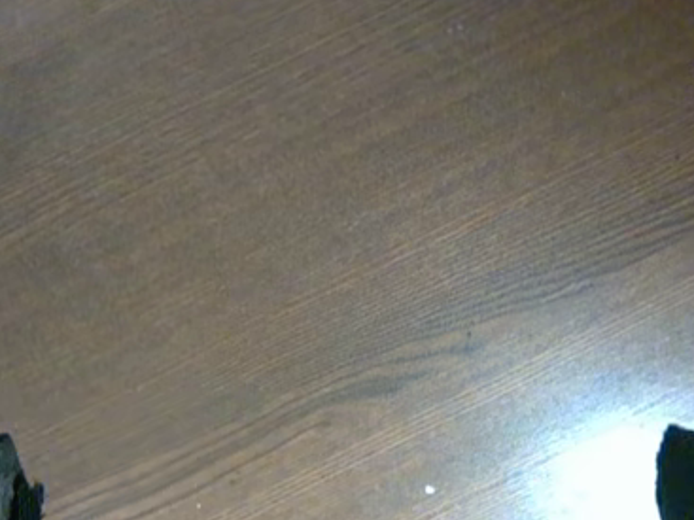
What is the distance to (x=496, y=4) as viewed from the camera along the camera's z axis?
367 millimetres

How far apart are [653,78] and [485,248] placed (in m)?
0.144

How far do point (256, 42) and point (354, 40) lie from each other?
0.058 metres

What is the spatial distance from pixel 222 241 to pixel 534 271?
0.596ft

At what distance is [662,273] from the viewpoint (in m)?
0.365

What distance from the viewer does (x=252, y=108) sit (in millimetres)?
358

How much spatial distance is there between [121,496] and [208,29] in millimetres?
276

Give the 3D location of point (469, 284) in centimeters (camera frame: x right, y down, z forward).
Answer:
(7.1, 1.4, 36.0)

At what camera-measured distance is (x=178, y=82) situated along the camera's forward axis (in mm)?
356

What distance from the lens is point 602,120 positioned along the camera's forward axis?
367mm

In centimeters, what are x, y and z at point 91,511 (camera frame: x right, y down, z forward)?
(-14.6, 14.3, 34.4)

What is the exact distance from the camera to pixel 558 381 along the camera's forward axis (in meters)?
0.360

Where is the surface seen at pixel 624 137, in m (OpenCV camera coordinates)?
(0.163, -0.073, 0.367)

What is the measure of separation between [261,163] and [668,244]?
0.794ft

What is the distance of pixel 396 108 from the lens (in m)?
0.361

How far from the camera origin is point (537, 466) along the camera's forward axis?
358 mm

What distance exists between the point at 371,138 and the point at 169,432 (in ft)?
0.675

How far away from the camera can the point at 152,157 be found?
354 millimetres
